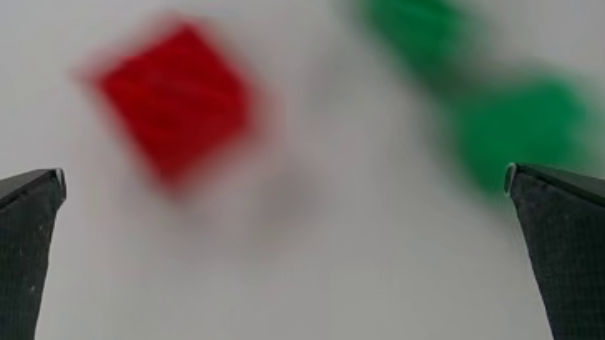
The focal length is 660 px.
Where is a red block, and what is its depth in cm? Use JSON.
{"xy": [178, 98], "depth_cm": 15.8}
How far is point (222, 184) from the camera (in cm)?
16.5
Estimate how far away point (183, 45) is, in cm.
16.5
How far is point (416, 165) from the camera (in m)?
0.16
